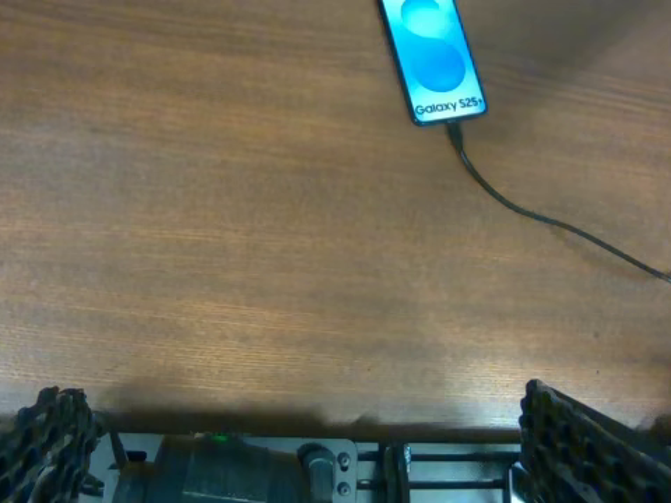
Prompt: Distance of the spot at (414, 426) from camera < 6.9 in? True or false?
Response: false

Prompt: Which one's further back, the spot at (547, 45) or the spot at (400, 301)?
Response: spot at (547, 45)

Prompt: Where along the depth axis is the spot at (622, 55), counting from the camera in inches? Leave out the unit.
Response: 19.4

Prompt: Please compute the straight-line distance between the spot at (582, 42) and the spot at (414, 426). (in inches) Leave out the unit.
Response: 16.7

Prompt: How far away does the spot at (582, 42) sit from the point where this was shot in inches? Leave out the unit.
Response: 19.1

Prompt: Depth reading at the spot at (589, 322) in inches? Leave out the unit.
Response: 16.7

